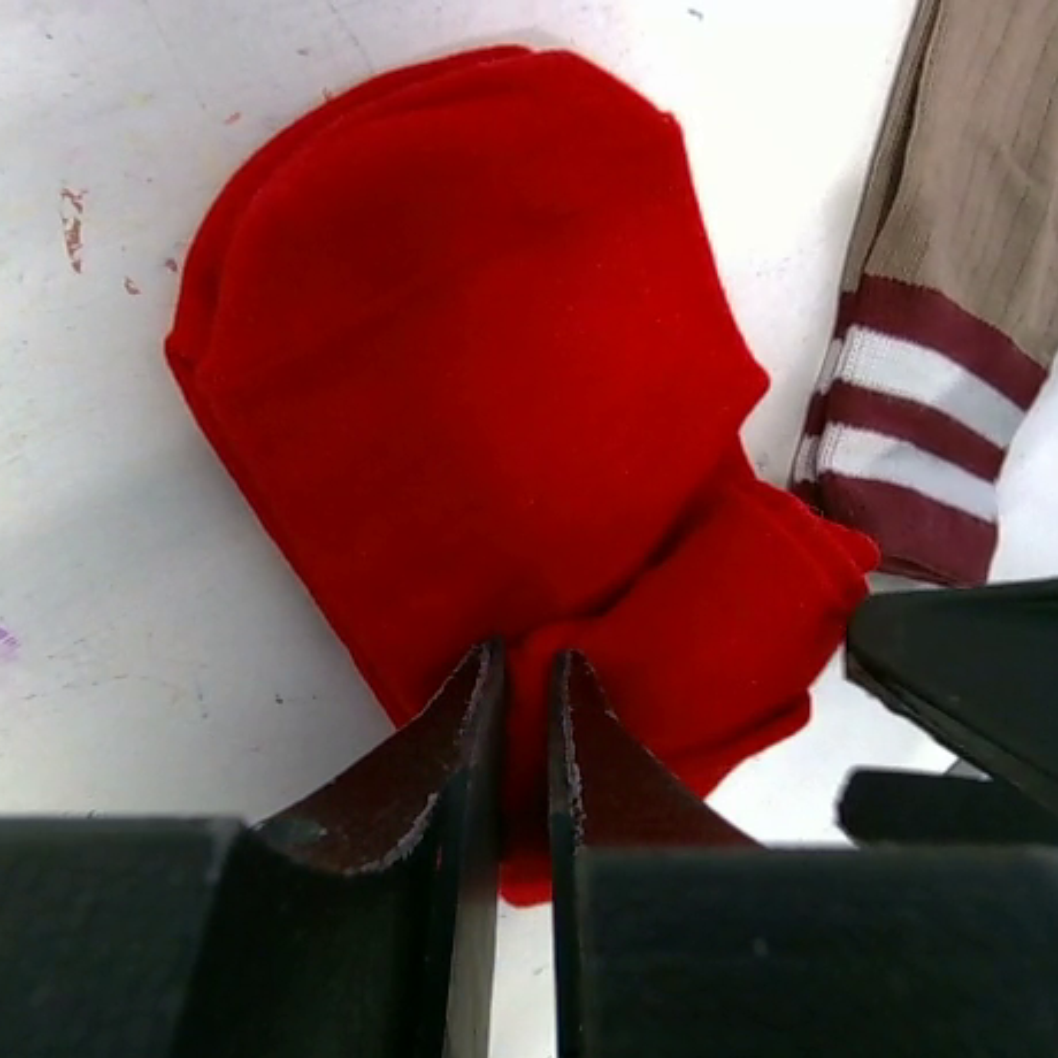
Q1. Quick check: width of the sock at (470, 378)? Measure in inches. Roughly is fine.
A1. The sock at (470, 378): about 3 inches.

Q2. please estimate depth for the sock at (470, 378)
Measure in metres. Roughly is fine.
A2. 0.13 metres or so.

